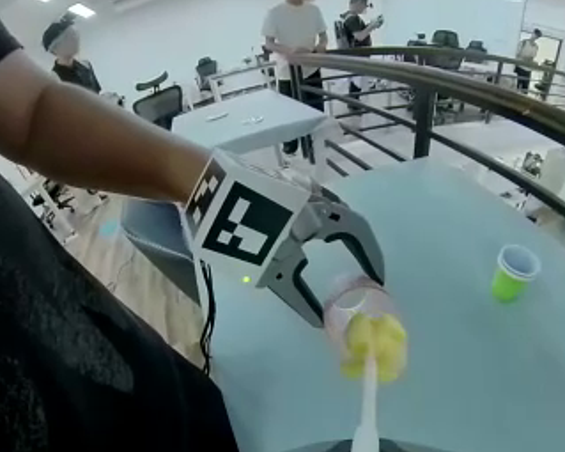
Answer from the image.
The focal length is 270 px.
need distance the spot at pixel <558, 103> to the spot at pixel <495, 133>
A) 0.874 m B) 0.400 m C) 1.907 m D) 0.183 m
C

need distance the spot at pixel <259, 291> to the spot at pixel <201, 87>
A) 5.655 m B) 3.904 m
A

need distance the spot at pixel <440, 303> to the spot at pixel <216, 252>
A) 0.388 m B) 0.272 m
A

